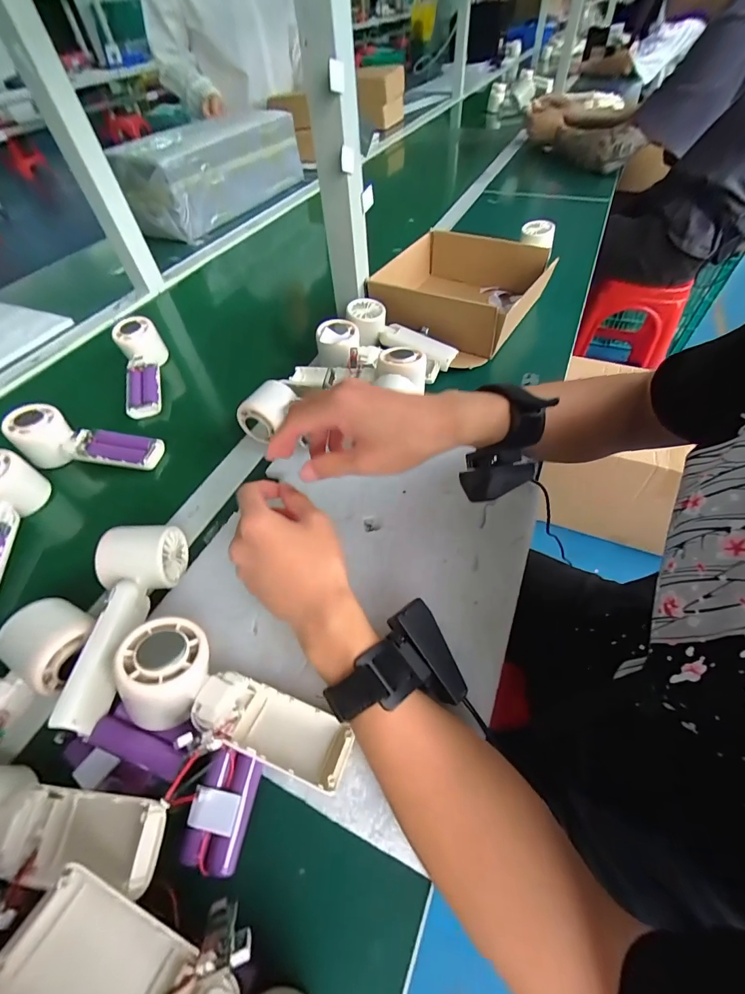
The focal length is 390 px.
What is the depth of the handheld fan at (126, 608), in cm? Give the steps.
Edges: (146, 525), (88, 736)
True size: about 17.5 cm
Size in pixels = sqrt((146 - 88)^2 + (736 - 525)^2) = 219 px
Distance from the camera = focal length * true size / size in pixels = 390 * 17.5 / 219 = 31.2 cm
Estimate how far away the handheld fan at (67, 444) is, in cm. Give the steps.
Edges: (2, 422), (153, 469)
True size: about 19.0 cm
Size in pixels = sqrt((153 - 2)^2 + (469 - 422)^2) = 158 px
Distance from the camera = focal length * true size / size in pixels = 390 * 19.0 / 158 = 46.9 cm
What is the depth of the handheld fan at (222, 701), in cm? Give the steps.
Edges: (114, 659), (353, 742)
True size: about 17.1 cm
Size in pixels = sqrt((353 - 114)^2 + (742 - 659)^2) = 253 px
Distance from the camera = focal length * true size / size in pixels = 390 * 17.1 / 253 = 26.4 cm
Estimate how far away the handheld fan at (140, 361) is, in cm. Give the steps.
Edges: (135, 315), (153, 417)
True size: about 14.8 cm
Size in pixels = sqrt((153 - 135)^2 + (417 - 315)^2) = 104 px
Distance from the camera = focal length * true size / size in pixels = 390 * 14.8 / 104 = 55.5 cm
